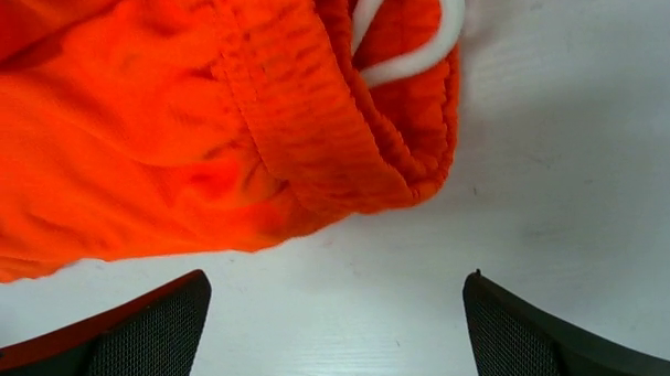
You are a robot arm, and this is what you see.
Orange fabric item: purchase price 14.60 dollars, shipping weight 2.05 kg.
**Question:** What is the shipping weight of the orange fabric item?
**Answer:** Its shipping weight is 2.05 kg.

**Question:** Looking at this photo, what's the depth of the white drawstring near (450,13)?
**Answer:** Approximately 12.5 centimeters.

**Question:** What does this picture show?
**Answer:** A bright orange piece of fabric with a gathered band and a white cord lies on a pale surface, with two dark gripper fingers reaching in from the bottom.

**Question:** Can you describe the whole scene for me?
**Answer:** A rumpled orange cloth item fills the upper left, with a gathered band at its end and a white cord looping out at the top. It rests on a whitish, slightly marked surface that is mostly bare on the right. Two dark, textured gripper fingers point in from the lower corners.

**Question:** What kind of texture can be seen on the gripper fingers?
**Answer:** They have a fine grid-like texture of tiny bumps or dots.

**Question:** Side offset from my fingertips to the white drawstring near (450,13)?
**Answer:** Right 3.4 centimeters.

